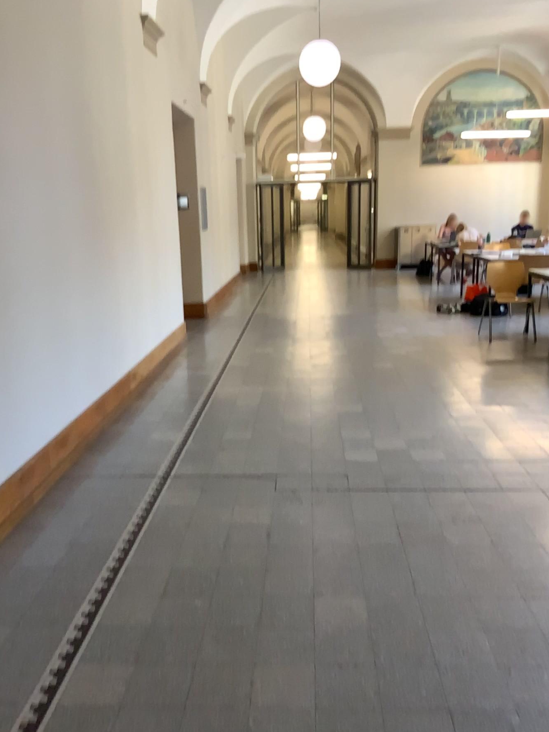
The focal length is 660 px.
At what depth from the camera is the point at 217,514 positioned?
3.34 meters

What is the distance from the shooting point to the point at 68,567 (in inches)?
112

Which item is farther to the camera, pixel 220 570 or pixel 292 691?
pixel 220 570

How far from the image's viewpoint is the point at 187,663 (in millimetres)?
2241

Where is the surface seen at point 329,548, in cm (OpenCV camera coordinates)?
(24, 81, 297)

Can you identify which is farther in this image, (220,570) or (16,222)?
(16,222)

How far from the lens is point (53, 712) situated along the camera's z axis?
2.04 meters

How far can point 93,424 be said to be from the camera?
15.0ft

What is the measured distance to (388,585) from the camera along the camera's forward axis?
2670mm

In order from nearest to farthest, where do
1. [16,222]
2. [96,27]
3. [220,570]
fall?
1. [220,570]
2. [16,222]
3. [96,27]

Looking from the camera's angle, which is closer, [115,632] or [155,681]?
[155,681]

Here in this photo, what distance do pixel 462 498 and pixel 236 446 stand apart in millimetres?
1500

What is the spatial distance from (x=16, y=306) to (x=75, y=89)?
1.76m

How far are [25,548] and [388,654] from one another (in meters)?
1.72

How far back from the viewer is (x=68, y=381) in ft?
13.4

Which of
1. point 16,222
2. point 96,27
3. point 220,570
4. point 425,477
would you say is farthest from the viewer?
point 96,27

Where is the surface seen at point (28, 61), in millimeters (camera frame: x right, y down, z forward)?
(-1324, -1639, 3545)

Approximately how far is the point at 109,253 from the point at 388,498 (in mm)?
2806

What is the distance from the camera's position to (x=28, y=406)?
11.5 feet

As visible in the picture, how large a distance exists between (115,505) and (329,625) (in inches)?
58.1

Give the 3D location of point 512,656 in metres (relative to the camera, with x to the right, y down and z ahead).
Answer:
(0.80, 0.97, 2.24)

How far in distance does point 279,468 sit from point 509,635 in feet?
5.89

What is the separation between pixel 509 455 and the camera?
4017mm
